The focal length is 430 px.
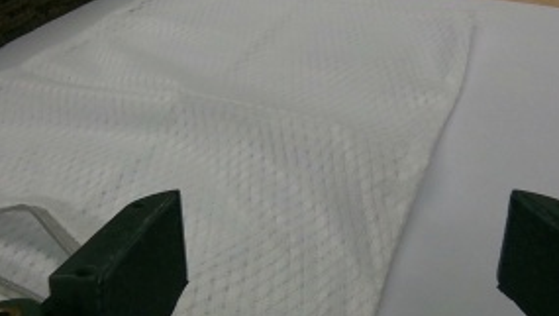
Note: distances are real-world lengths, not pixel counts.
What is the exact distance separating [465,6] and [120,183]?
0.303m

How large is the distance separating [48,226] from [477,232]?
0.646 feet

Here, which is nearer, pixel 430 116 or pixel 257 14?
pixel 430 116

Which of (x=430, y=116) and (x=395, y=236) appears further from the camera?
(x=430, y=116)

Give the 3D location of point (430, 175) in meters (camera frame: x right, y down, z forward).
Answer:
(0.078, 0.009, 0.216)

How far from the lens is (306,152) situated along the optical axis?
0.741ft

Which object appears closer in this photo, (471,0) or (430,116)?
(430,116)

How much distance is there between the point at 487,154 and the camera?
22.6 cm

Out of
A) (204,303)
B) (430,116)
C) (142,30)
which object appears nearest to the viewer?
(204,303)

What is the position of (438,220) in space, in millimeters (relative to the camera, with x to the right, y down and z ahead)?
(75, 30, 194)

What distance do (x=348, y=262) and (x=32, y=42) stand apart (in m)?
0.307

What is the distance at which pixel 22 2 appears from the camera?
348 millimetres

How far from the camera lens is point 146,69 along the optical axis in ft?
0.994

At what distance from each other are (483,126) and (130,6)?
11.93 inches

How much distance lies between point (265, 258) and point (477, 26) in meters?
0.261

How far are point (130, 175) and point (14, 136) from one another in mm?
85

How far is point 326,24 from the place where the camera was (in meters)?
0.340

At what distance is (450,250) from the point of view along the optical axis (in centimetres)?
18.2

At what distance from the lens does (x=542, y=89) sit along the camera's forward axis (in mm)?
267

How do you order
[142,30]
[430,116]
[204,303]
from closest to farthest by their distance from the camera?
[204,303]
[430,116]
[142,30]

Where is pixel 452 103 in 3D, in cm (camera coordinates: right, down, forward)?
(10.6, -3.4, 25.8)

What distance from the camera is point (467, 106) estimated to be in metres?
0.257

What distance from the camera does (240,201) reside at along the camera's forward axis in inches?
8.18
